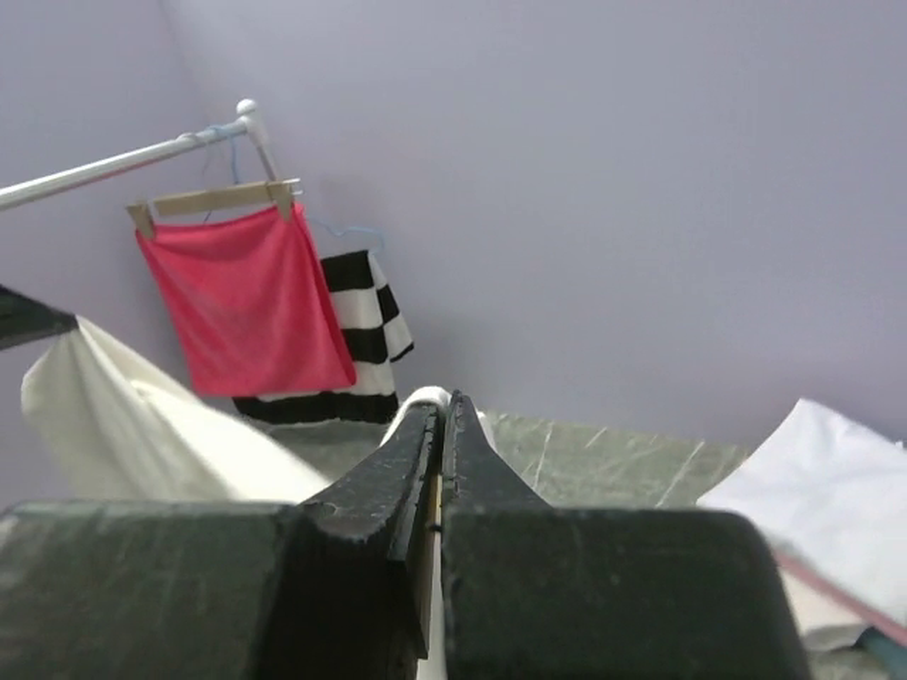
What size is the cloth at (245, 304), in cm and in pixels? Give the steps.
Actual span ≈ 27.6 cm
Opposite edges: (219, 223), (274, 391)
Span in pixels = √((274 - 219)² + (391 - 223)²) = 177 px
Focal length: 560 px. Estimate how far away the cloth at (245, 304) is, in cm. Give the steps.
Depth = focal length × actual span / span in pixels = 560 × 27.6 / 177 = 87.3 cm
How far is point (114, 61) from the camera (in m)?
0.840
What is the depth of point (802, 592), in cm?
56.1
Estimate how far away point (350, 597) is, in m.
0.049
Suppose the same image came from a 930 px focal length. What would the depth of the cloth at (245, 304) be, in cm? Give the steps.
Depth = focal length × actual span / span in pixels = 930 × 27.6 / 177 = 145.0 cm
